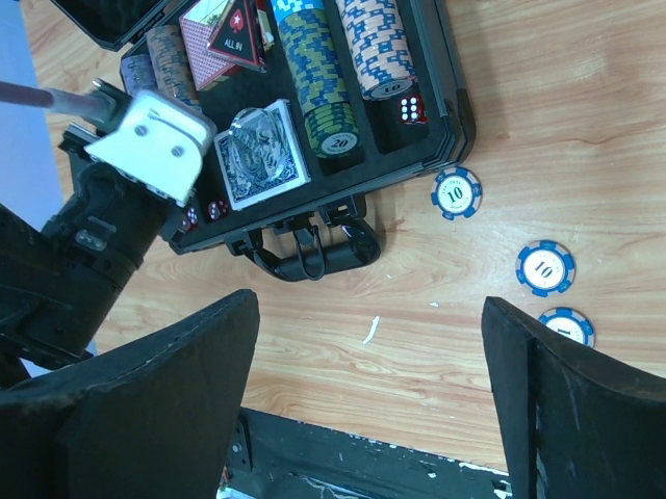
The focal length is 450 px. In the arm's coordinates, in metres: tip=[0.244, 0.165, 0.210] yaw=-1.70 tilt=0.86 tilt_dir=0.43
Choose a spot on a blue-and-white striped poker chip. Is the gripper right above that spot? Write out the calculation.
Blue-and-white striped poker chip: pixel (544, 264)
Going straight down, the gripper lands at: (527, 229)
Gap right in the picture ≈ 0.013 m
Gap up in the picture ≈ -0.024 m
Picture right, in the arm's axes = (cos(yaw), sin(yaw)) = (cos(-1.70), sin(-1.70)) = (-0.129, -0.992)
Picture up, in the arm's axes = (-sin(yaw), cos(yaw)) = (0.992, -0.129)
Move = gap right × picture right + gap up × picture up = 0.013 × (-0.129, -0.992) + (-0.024) × (0.992, -0.129) = (-0.025, -0.010) m
New position = tip + move = (0.244, 0.165) + (-0.025, -0.010) = (0.219, 0.155) m
Distance to move = √((-0.025)² + (-0.010)²) = 0.027 m
Lined up (within 0.02 m)? 0.027 ≥ 0.02, so no
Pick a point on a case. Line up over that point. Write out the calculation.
Case: pixel (404, 151)
Going straight down, the gripper lands at: (527, 229)
Gap right in the picture ≈ -0.069 m
Gap up in the picture ≈ 0.055 m
Picture right, in the arm's axes = (cos(yaw), sin(yaw)) = (cos(-1.70), sin(-1.70)) = (-0.129, -0.992)
Picture up, in the arm's axes = (-sin(yaw), cos(yaw)) = (0.992, -0.129)
Move = gap right × picture right + gap up × picture up = -0.069 × (-0.129, -0.992) + 0.055 × (0.992, -0.129) = (0.063, 0.061) m
New position = tip + move = (0.244, 0.165) + (0.063, 0.061) = (0.307, 0.226) m
Distance to move = √(0.063² + 0.061²) = 0.088 m
Lined up already (within 0.02 m)? 0.088 ≥ 0.02, so no
